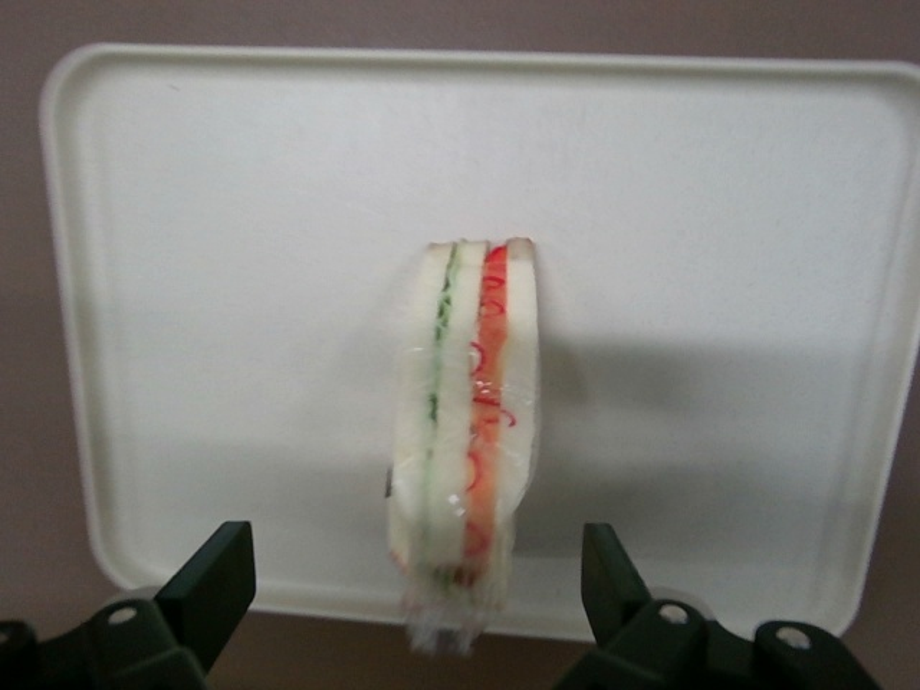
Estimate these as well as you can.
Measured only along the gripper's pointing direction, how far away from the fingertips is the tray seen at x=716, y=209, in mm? 91 mm
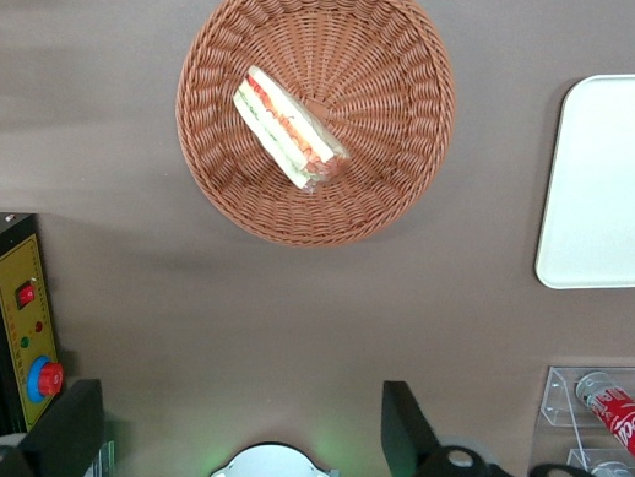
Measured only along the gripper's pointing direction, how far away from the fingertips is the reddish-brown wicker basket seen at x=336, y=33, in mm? 385 mm
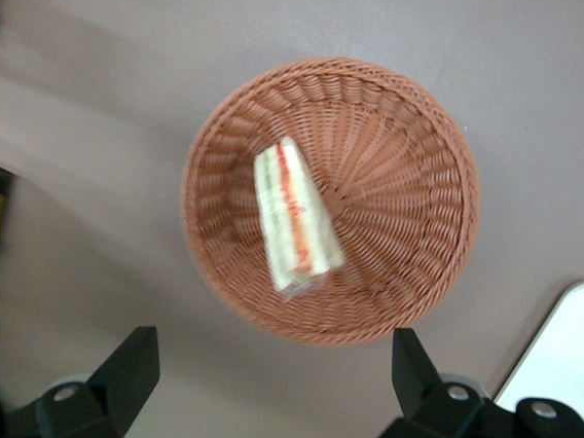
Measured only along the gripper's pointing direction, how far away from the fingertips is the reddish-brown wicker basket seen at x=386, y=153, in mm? 264 mm
